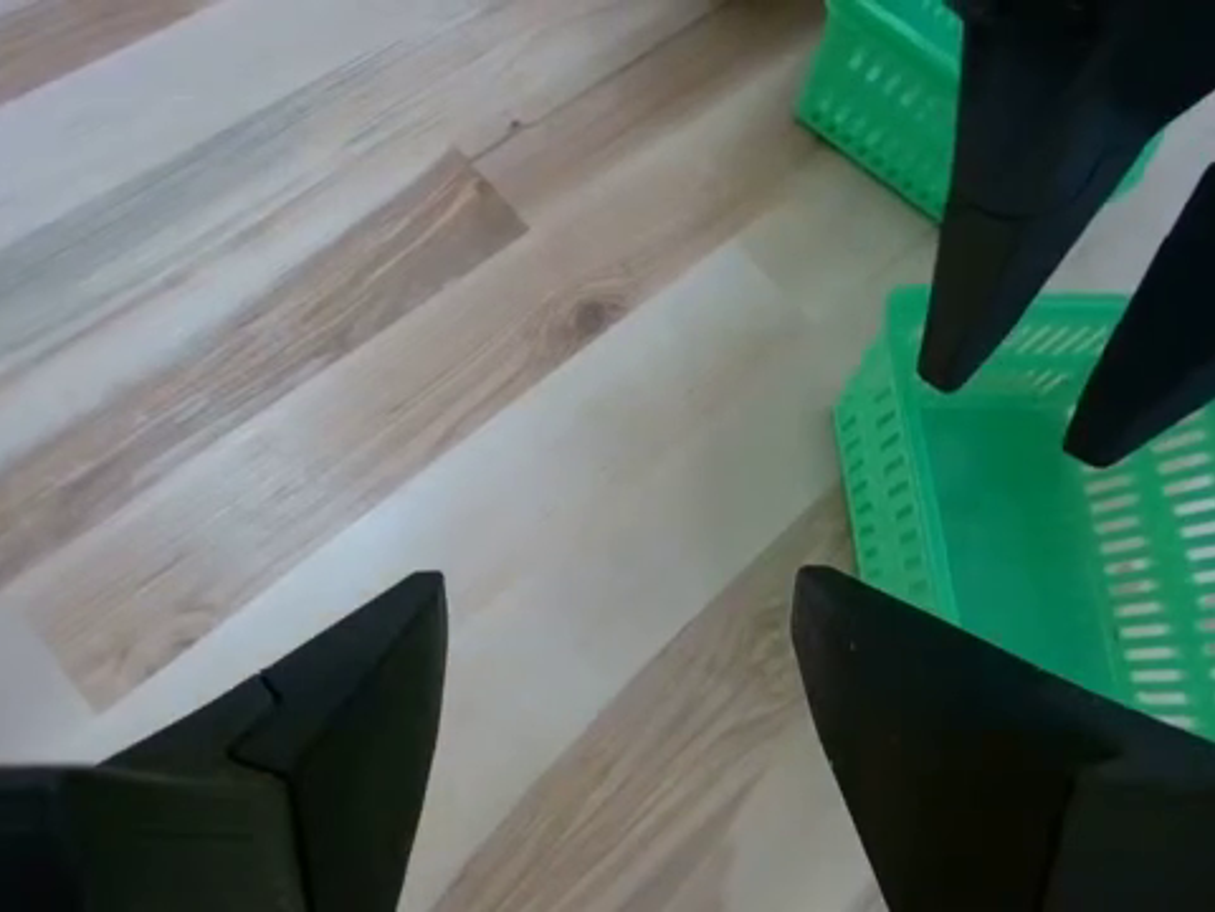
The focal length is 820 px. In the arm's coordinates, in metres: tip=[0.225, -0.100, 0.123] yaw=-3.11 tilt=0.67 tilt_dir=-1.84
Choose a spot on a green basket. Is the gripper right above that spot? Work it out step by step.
Green basket: at (1112, 568)
Going straight down, the gripper lands at: (475, 663)
Gap right in the image: about 0.218 m
Gap up in the image: about 0.031 m
Image right, in the arm's axes = (cos(yaw), sin(yaw)) = (cos(-3.11), sin(-3.11)) = (-1.000, -0.032)
Image up, in the arm's axes = (-sin(yaw), cos(yaw)) = (0.032, -1.000)
Move = gap right * image right + gap up * image up = 0.218 * (-1.000, -0.032) + 0.031 * (0.032, -1.000) = (-0.217, -0.038) m
Goal = tip + move = (0.225, -0.100) + (-0.217, -0.038) = (0.008, -0.138) m
Length of the move = sqrt((-0.217)^2 + (-0.038)^2) = 0.220 m
Lined up (within 0.02 m)? 0.220 >= 0.02, so no
